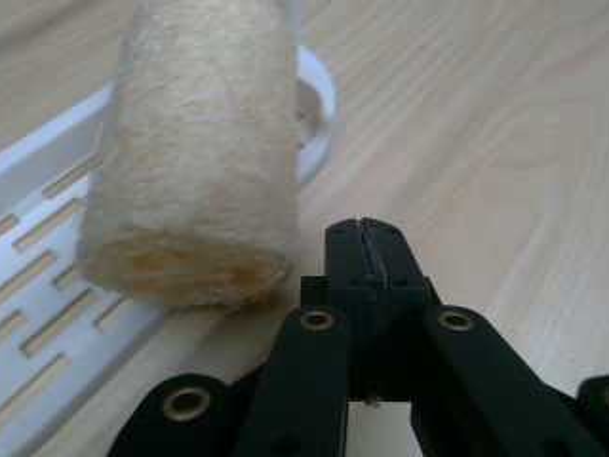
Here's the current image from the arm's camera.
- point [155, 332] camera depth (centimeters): 11.6
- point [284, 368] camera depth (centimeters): 5.9
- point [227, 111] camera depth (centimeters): 8.9
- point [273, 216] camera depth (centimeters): 9.0
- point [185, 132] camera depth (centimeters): 8.4
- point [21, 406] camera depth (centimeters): 10.4
